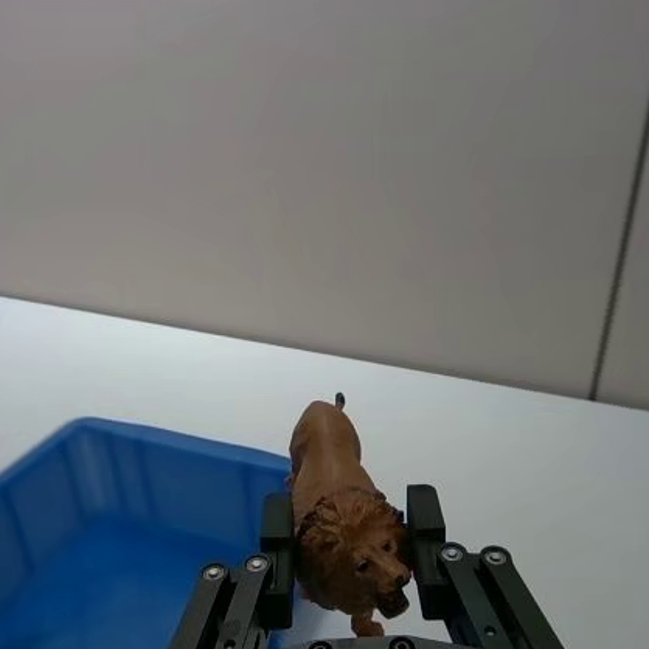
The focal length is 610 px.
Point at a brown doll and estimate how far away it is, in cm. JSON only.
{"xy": [333, 468], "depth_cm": 16.4}
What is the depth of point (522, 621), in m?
0.12
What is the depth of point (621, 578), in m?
0.36
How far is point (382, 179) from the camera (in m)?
0.53
